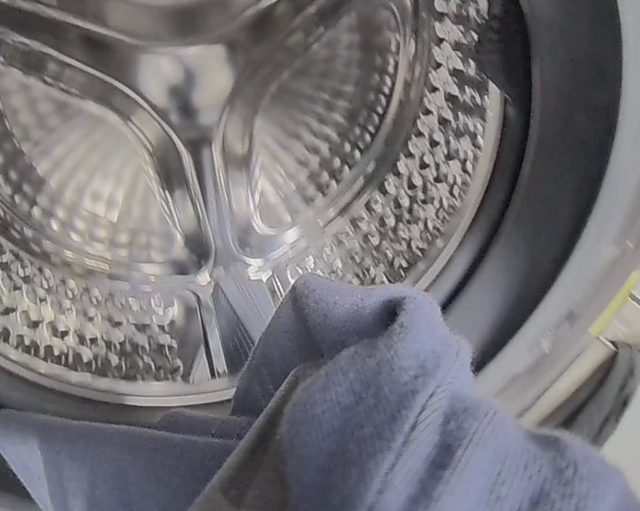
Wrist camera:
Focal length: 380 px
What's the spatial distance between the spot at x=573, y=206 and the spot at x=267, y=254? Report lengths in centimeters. ~36.0 cm
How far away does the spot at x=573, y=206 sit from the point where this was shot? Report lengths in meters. ~0.146 m
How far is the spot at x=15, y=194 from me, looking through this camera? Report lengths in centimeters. ~30.7 cm
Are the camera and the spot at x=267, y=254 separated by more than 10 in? yes
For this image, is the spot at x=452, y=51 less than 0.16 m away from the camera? no
